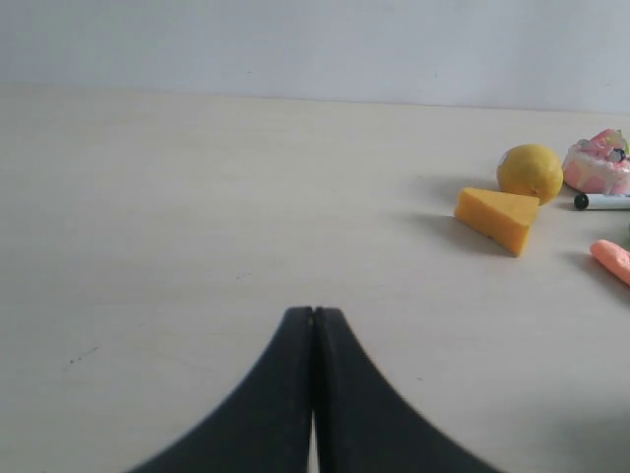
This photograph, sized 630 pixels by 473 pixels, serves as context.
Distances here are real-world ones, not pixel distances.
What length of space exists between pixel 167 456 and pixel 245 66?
0.648 m

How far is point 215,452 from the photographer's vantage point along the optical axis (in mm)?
61

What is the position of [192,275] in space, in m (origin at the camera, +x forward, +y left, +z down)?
(0.364, 0.091, 0.046)

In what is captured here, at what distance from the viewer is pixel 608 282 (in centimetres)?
38.5

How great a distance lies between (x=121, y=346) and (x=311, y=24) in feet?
1.553

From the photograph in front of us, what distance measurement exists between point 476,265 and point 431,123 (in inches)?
12.13

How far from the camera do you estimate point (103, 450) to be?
10.23 inches

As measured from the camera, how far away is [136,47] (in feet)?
2.092

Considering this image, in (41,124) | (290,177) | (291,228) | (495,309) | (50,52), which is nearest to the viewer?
(495,309)

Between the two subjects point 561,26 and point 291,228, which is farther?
point 561,26

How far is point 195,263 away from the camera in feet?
1.233

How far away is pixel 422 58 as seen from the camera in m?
0.668

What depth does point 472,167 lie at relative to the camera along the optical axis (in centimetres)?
54.6

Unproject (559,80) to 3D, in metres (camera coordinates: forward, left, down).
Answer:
(0.709, -0.357, -0.194)

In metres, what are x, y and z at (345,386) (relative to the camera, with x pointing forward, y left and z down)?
(0.081, -0.005, 0.029)

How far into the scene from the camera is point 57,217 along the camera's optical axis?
41.3 cm

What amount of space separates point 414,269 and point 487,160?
0.244m

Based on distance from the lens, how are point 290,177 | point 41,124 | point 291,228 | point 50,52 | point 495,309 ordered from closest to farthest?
point 495,309
point 291,228
point 290,177
point 41,124
point 50,52

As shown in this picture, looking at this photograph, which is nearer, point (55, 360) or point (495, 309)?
point (55, 360)

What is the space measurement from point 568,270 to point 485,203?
82 millimetres

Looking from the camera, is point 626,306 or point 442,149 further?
point 442,149

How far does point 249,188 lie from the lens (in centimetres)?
47.1

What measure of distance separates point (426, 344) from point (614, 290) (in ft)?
0.554
